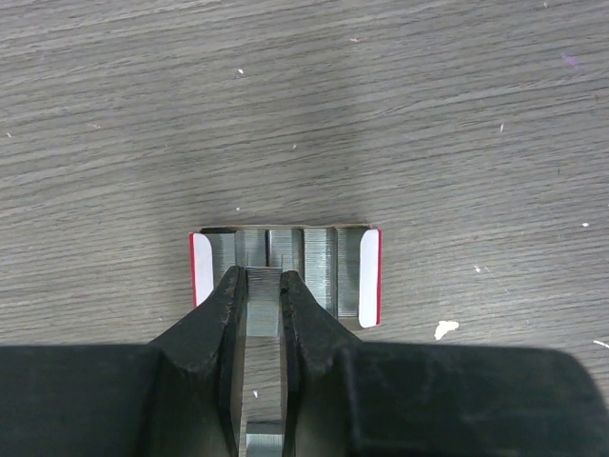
In the actual world, the point at x=509, y=251 is how far from the point at x=235, y=33 (cm)? A rough figure will do. Just the number.
14

From the point at x=260, y=87, how far is the point at x=548, y=214 (cm)? A rough figure will do. Just the number.
12

Tell me the distance from the camera to the point at x=235, y=33. (Unit: cm) A rough figure will do. Just the number.
15

Does the point at x=509, y=251 fall at a range of less than 20cm from the camera? Return a boolean.
True

What's the depth to the point at x=414, y=169 (cm)? A rough figure will do. Just the number.
16

